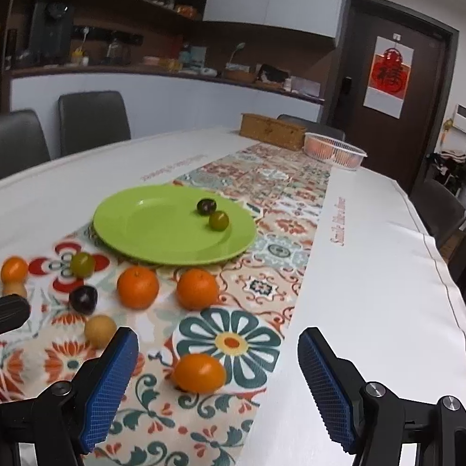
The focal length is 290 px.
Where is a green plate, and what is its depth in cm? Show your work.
Position in the image: (149, 230)
Endpoints: (94, 213), (256, 238)
Size in pixels = sqrt((256 - 94)**2 + (238 - 213)**2) = 164 px
Real size ~ 22.0 cm
Depth = focal length * real size / size in pixels = 290 * 22.0 / 164 = 38.9 cm
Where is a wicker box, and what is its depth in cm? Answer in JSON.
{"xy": [272, 131], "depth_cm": 106.9}
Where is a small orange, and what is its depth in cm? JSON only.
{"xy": [199, 373], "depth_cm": 18.9}
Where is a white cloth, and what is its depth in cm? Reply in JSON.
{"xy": [368, 258], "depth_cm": 42.4}
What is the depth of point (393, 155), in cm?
205.8
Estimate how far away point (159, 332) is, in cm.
24.6
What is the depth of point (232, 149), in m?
0.890
